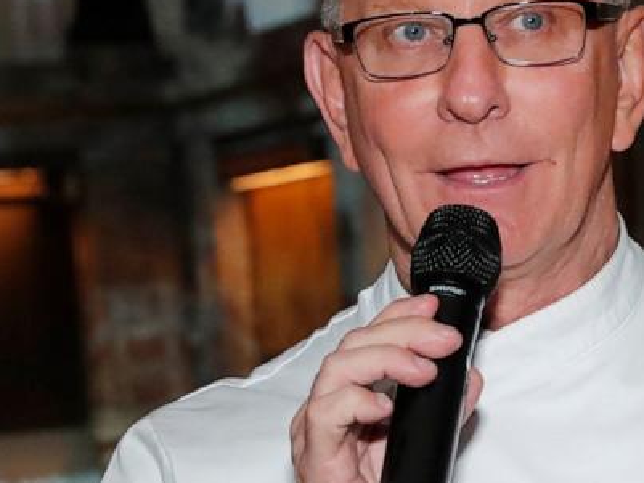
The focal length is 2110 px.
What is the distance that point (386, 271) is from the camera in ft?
3.99

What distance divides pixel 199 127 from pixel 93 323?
89 centimetres

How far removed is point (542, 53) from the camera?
1.09 m

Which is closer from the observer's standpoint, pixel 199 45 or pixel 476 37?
pixel 476 37

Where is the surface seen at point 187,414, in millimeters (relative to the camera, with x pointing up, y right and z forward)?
(-95, -74, 1155)

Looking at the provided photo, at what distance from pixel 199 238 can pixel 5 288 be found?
2.83 feet

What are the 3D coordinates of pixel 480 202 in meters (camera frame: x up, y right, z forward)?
(0.02, 0.08, 1.09)

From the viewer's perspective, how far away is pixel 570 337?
116cm

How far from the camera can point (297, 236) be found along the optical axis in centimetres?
792

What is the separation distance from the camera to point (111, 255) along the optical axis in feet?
27.7

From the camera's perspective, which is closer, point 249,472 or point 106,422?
point 249,472

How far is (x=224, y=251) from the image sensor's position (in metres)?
8.27

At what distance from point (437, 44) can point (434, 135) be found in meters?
0.05

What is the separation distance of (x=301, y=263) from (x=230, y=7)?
114 cm

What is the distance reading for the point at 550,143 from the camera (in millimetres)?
1100

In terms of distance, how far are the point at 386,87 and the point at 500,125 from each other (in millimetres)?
63

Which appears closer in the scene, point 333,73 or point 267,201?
point 333,73

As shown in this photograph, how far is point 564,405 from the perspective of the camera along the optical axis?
116 centimetres

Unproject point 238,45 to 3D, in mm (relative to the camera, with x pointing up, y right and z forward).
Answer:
(769, -328, 8285)

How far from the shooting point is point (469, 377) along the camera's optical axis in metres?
0.96

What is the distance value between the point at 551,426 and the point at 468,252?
0.64ft
